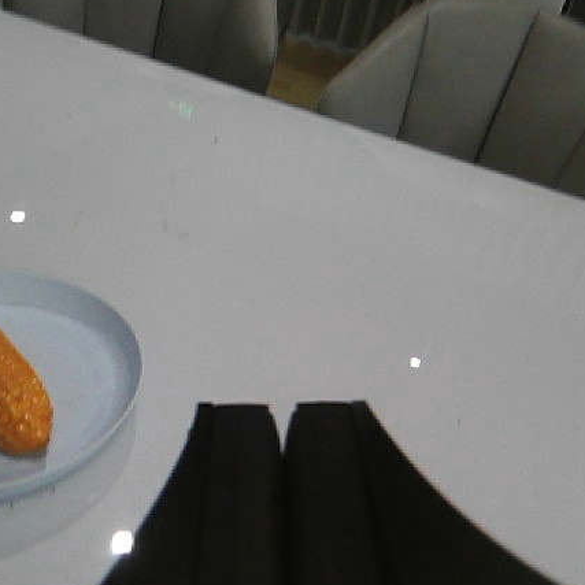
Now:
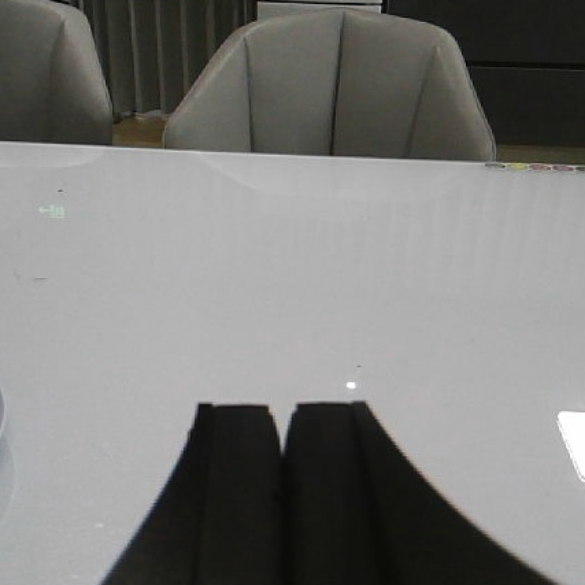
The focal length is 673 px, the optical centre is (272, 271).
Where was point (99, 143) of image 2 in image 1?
[256, 89]
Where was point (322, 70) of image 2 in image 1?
[496, 68]
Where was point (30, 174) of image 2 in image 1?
[190, 114]
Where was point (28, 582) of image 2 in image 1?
hidden
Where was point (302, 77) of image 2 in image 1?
[473, 70]
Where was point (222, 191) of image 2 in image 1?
[365, 180]
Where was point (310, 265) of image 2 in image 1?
[433, 291]
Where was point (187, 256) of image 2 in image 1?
[318, 248]
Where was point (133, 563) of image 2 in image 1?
on the gripper
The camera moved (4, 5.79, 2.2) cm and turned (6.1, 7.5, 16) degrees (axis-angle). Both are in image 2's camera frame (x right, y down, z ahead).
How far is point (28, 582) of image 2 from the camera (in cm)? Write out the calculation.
Same point in image 1: hidden, so can't triangulate
Depth ≈ 30.0 cm
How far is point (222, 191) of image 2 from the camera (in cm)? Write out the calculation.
Same point in image 1: (365, 180)
Lens distortion: small
Corrected for the turn = (365, 180) rotated by (-6.1, -7.5, -16) degrees = (259, 242)
Parallax in y = 242 - 191 = 51 px
Pixels from centre = 242 - 271 = -29 px
Depth = (focal length · move down - pixels from centre · move ahead) / parallax = (673 · 5.79 - (-29) · 2.2) / 51 = (3896.67 - (-63.8)) / 51 = 3960.47 / 51 = 77.7 cm
